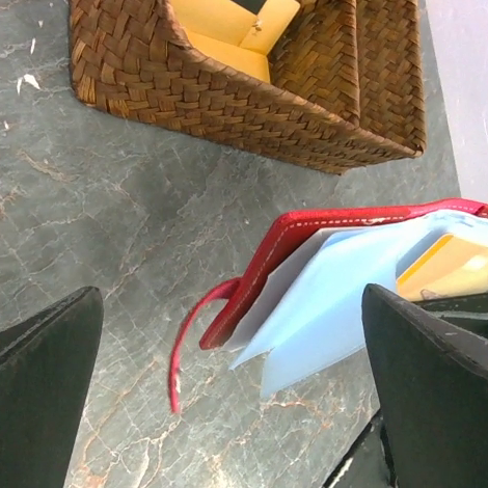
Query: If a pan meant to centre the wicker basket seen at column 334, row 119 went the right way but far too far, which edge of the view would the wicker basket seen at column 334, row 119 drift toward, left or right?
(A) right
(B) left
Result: (B)
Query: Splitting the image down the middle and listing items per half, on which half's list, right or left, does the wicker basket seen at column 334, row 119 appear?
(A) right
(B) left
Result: (A)
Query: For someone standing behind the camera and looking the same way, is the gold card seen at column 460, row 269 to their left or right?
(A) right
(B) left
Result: (A)
